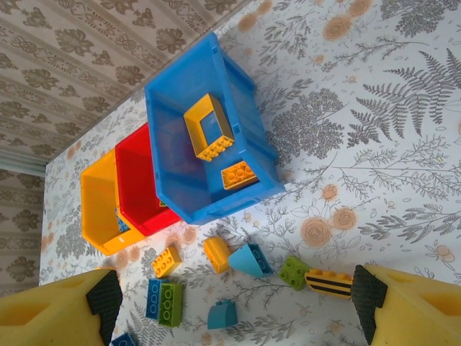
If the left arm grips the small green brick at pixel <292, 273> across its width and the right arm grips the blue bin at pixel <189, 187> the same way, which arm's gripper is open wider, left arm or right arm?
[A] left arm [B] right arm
[B] right arm
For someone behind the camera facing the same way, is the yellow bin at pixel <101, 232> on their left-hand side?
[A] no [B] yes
[B] yes
